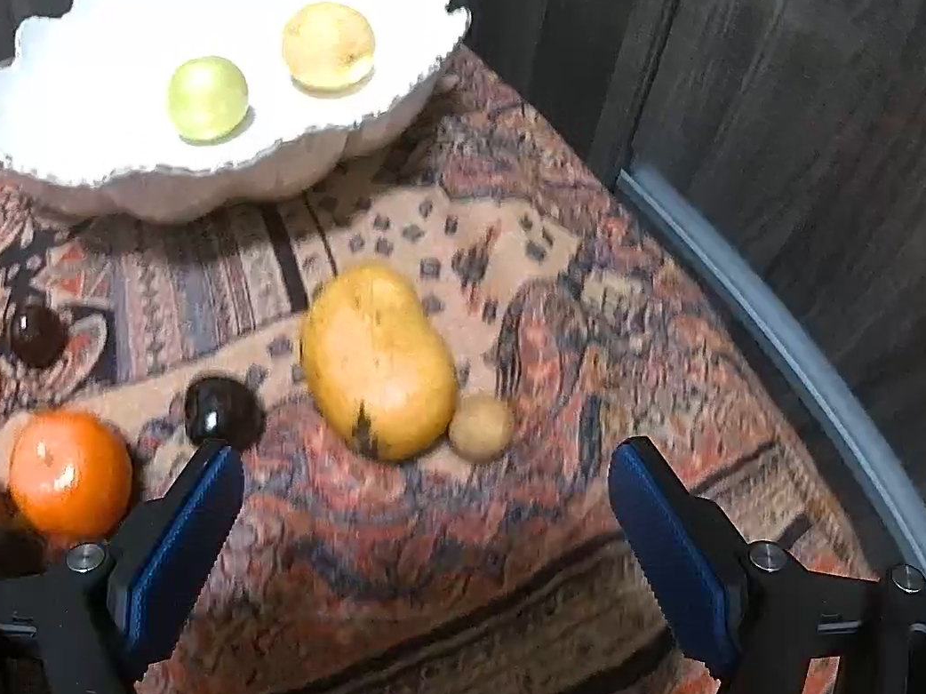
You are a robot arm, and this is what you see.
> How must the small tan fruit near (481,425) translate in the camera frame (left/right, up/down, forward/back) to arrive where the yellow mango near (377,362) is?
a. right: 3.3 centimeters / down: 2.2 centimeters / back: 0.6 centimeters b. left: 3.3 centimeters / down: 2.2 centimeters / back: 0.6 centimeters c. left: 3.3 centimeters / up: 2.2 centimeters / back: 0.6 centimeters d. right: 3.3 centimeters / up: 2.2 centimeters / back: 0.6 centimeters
c
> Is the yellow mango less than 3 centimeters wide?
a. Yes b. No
b
